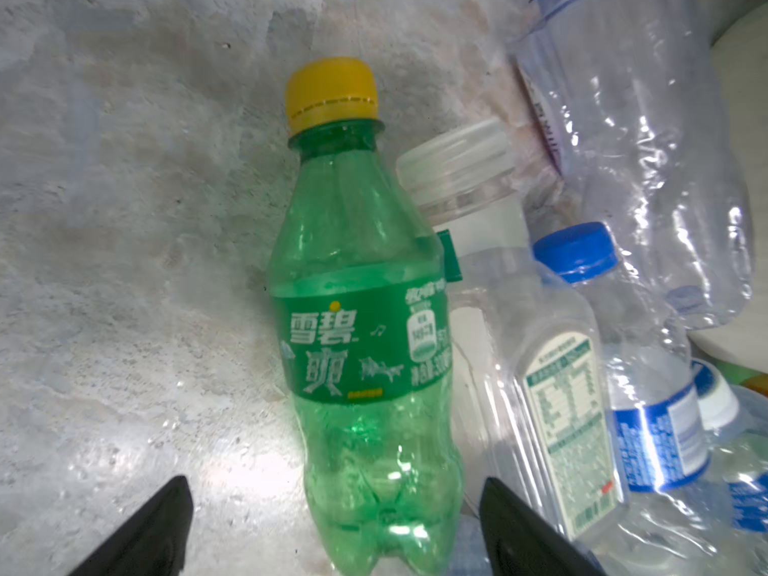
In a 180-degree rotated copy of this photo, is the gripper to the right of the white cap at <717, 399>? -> yes
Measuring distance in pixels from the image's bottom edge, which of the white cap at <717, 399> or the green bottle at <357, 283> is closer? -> the white cap
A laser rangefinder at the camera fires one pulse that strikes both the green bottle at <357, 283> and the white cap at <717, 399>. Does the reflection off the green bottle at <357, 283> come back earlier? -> yes
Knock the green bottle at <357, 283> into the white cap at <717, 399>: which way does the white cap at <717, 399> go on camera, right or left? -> right
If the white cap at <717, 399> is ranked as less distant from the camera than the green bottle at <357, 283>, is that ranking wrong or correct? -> wrong
